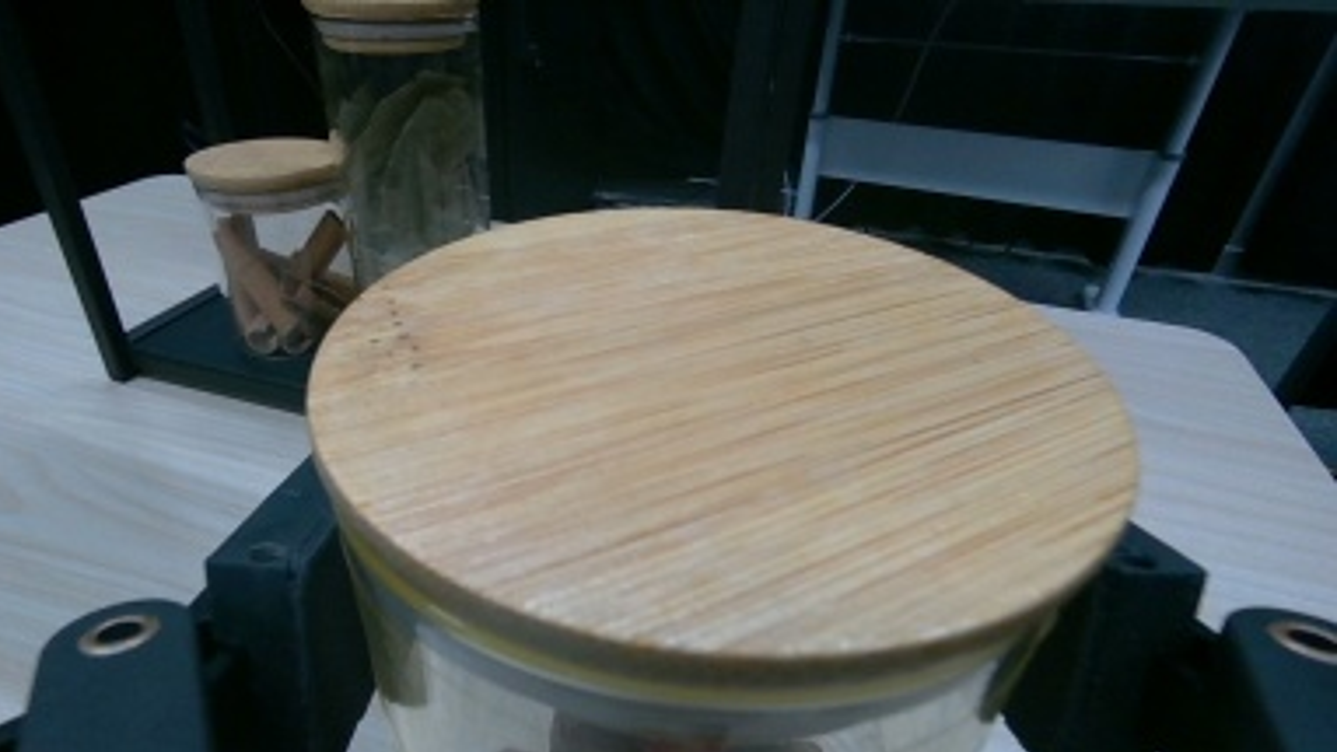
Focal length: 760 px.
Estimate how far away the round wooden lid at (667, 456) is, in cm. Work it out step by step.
True size ≈ 6.6 cm
Edge pixels: (316, 456), (1135, 456)
Size in pixels = 1135 − 316 = 819 px
Distance from the camera = focal length × true size / size in pixels = 760 × 6.6 / 819 = 6.1 cm
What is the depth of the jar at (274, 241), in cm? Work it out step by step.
True size ≈ 9.5 cm
Edge pixels: (261, 142), (290, 354)
Size in pixels = √((290 − 261)² + (354 − 142)²) = 214 px
Distance from the camera = focal length × true size / size in pixels = 760 × 9.5 / 214 = 33.7 cm
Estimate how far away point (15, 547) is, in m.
0.283
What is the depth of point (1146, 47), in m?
1.598
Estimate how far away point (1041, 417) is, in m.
0.066
